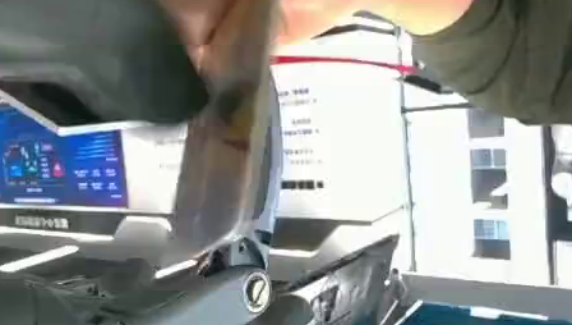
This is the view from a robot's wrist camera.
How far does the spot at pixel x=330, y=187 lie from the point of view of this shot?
I'd say 534.4 centimeters.

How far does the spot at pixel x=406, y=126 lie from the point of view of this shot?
I'd say 563.1 centimeters.

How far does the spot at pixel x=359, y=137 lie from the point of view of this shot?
I'd say 513.3 centimeters.

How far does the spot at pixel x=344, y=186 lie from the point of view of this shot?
I'd say 527.8 centimeters.

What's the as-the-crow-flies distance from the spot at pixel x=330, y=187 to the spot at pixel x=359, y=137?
roughly 56.0 centimeters

